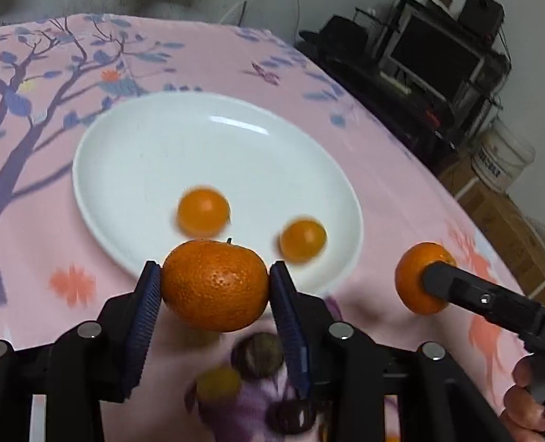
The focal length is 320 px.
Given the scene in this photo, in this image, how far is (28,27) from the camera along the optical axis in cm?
33.9

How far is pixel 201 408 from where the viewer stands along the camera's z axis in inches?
6.62

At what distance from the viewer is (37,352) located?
67 mm

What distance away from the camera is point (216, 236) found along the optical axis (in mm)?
250

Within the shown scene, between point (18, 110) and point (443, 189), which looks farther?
point (443, 189)

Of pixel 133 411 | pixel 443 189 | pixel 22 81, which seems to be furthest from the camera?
pixel 443 189

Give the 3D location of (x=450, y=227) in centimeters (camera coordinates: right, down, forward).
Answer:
(24.8, 1.4, 39.4)

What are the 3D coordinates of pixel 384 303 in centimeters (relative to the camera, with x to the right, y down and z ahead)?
(10.5, 7.7, 27.8)

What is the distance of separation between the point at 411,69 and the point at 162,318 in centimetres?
155.2

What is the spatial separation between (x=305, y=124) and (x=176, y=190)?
23.5cm

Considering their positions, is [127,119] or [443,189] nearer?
[127,119]

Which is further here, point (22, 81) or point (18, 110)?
point (22, 81)

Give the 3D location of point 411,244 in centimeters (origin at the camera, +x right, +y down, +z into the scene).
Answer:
(16.2, 2.9, 34.5)

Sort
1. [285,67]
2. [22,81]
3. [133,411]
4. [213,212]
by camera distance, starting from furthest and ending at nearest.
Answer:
[285,67], [22,81], [213,212], [133,411]

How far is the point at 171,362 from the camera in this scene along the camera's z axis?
7.00 inches

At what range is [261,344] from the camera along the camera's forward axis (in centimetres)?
19.2

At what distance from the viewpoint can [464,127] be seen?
1.172 meters

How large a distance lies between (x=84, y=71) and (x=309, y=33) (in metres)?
1.102

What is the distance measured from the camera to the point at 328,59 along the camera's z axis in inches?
46.53

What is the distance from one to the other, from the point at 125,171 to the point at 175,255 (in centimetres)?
17.0

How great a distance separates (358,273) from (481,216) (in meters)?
1.105

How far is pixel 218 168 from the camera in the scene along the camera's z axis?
0.304 m

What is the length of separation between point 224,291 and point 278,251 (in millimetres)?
157
